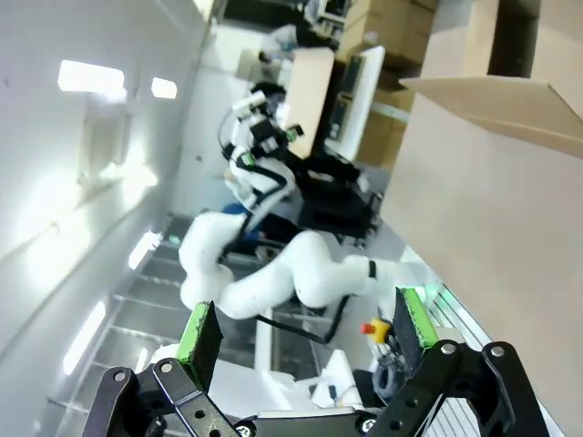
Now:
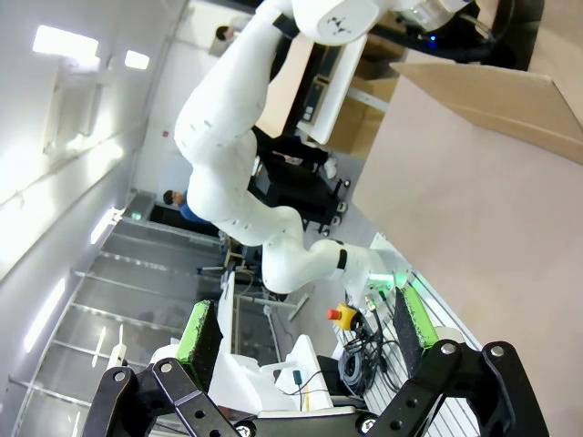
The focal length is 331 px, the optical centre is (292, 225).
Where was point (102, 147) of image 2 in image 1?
[136, 174]
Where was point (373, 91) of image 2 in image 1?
[397, 103]
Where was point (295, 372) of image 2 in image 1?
[331, 387]
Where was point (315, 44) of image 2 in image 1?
[335, 61]
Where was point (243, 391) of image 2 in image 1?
[278, 406]
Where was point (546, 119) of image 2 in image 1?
[550, 122]
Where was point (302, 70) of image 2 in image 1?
[325, 88]
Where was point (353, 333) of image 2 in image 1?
[387, 346]
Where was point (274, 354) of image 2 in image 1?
[314, 370]
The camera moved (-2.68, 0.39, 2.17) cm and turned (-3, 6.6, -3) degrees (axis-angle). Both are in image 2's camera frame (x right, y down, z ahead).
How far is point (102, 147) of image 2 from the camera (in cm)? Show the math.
Match in image 1: (136, 174)
Lens distortion: too large to triangulate
Depth ~ 330.3 cm
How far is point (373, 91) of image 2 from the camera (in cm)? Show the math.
Match in image 1: (397, 103)
Lens distortion: too large to triangulate
Depth ~ 204.5 cm
